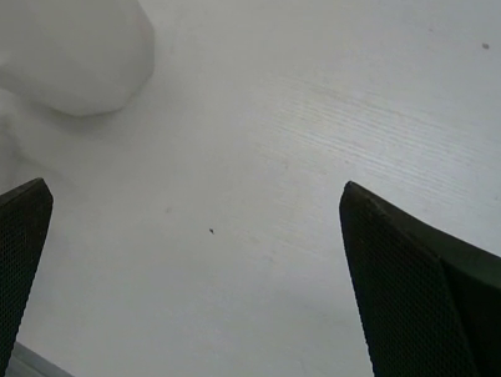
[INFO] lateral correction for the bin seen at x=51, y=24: Left
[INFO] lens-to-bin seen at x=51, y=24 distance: 0.402 metres
